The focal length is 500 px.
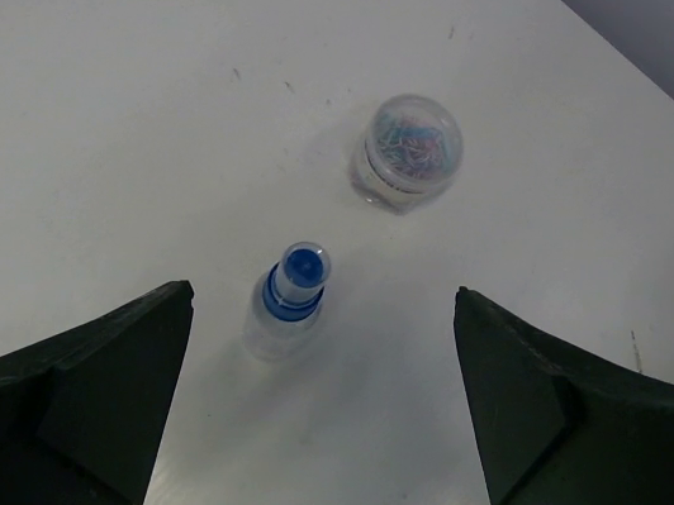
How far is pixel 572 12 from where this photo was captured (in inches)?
17.16

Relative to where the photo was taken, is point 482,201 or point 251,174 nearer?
point 251,174

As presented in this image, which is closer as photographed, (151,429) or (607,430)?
(607,430)

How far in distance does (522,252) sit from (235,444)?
22.0 centimetres

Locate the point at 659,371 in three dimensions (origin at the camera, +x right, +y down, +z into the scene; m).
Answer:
(0.215, 0.079, 0.328)

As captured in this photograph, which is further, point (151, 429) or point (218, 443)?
point (218, 443)

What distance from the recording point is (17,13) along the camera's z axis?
31.9 cm

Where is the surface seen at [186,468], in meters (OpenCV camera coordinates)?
(-0.076, 0.109, 0.251)

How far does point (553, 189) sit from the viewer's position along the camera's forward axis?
14.24 inches

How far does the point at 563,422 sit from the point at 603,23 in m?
0.504

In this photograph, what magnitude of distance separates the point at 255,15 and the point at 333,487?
31.8 centimetres

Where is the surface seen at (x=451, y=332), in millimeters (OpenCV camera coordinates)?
(71, 49, 307)

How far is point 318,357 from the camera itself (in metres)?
0.285

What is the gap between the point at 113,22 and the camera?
33.3cm

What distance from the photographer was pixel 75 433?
0.088 metres

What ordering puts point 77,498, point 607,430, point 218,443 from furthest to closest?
point 218,443 → point 77,498 → point 607,430

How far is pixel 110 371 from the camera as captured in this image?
0.332 feet

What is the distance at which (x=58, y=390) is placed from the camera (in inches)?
3.26

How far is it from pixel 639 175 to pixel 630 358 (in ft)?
0.491

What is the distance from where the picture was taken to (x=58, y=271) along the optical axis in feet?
0.889

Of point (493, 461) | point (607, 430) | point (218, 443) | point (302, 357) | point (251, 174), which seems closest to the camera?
point (607, 430)

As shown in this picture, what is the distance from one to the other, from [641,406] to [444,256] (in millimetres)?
265

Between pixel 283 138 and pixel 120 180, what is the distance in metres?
0.104
